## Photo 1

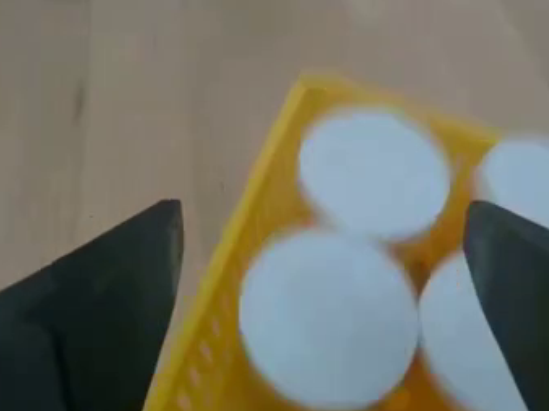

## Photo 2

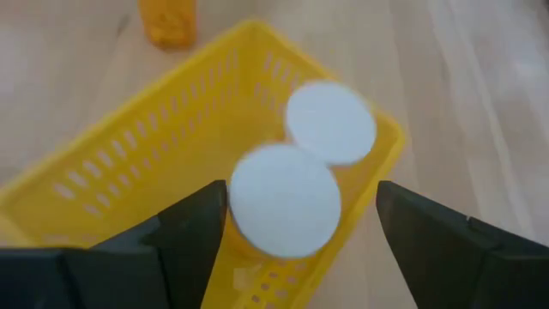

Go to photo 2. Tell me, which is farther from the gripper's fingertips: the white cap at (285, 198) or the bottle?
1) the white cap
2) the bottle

2)

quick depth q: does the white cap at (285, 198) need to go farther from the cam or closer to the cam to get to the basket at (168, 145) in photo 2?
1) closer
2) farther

2)

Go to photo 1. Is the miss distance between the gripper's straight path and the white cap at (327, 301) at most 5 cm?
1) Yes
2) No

1)

